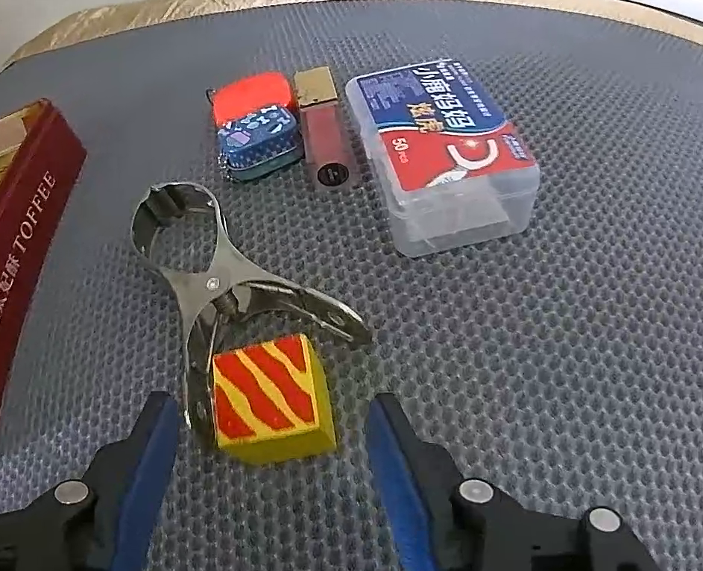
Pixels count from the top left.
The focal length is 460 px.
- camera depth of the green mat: No green mat in view.
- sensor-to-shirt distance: Not visible.
